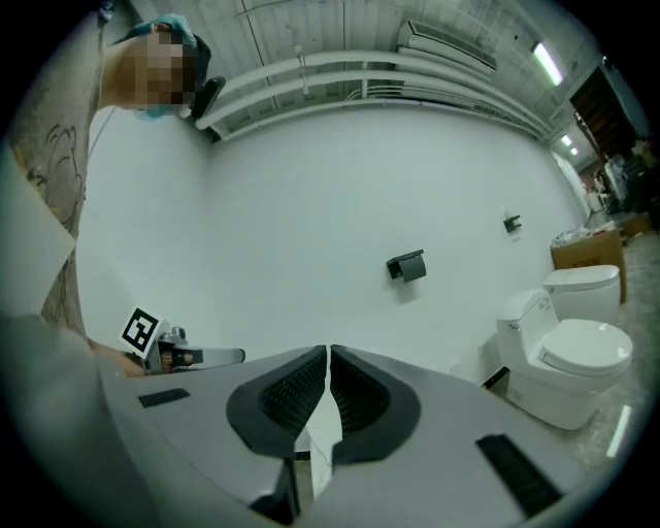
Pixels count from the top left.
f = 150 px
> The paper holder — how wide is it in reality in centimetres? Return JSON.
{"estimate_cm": 17.9}
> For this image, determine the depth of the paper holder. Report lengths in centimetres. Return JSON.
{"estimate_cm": 69.0}
